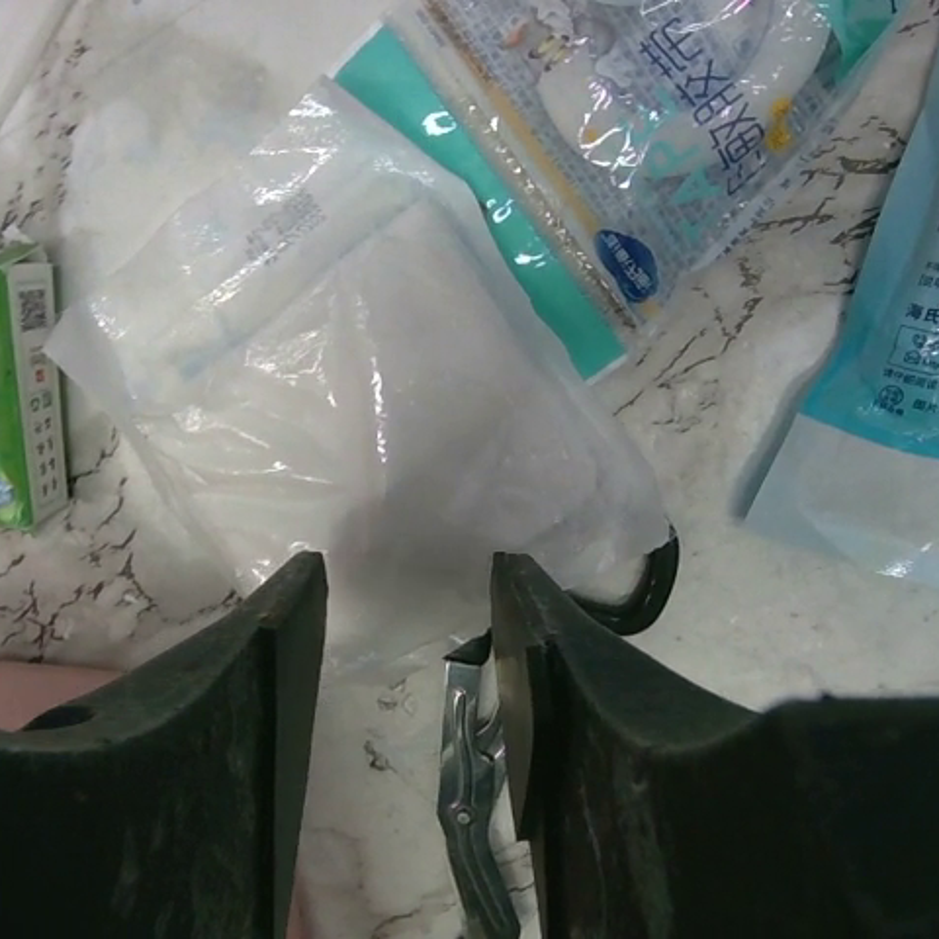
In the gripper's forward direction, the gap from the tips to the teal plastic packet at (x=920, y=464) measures 1 centimetre.
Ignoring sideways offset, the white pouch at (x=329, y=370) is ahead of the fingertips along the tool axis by 4 centimetres.
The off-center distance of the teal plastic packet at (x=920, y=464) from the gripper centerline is 10 centimetres to the right.
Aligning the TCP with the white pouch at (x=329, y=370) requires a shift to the left.
